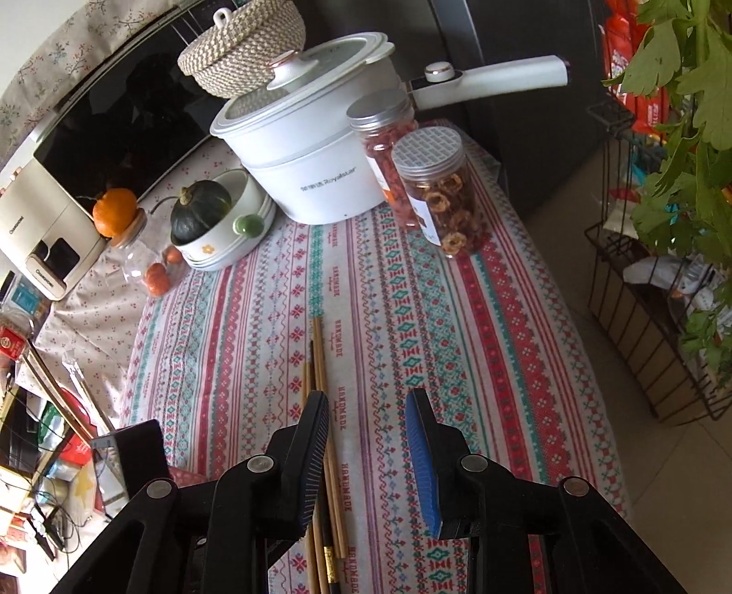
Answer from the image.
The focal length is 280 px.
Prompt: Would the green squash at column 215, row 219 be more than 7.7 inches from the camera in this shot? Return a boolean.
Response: True

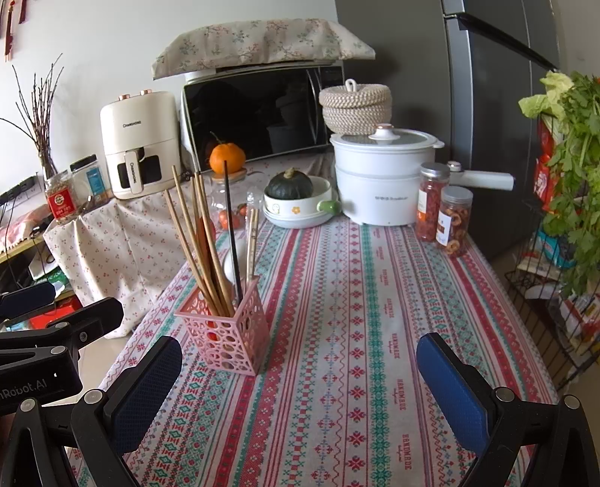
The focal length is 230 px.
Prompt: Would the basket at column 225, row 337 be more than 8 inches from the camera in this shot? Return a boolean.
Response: True

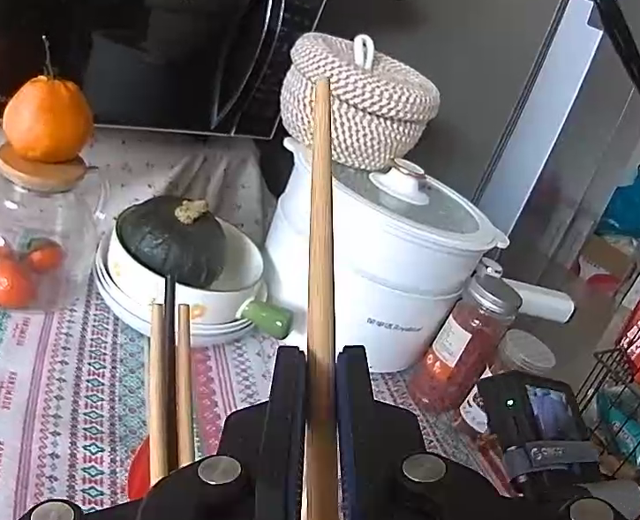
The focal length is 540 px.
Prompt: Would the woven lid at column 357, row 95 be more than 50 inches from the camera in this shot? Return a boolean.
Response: False

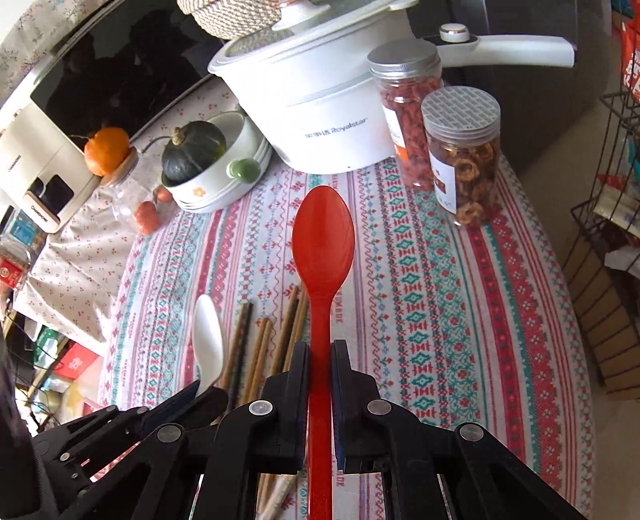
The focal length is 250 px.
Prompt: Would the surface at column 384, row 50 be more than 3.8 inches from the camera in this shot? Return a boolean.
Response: True

